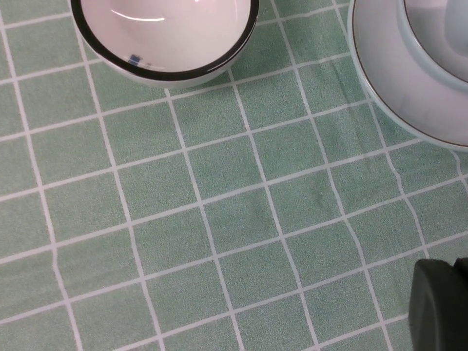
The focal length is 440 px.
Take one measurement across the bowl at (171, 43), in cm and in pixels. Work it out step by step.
Physical size ≈ 9.4 cm
Edge pixels: (87, 44), (245, 44)
Apparent size = 245 − 87 = 158 px
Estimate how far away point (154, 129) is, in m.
0.311
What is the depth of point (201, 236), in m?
0.301
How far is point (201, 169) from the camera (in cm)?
31.1
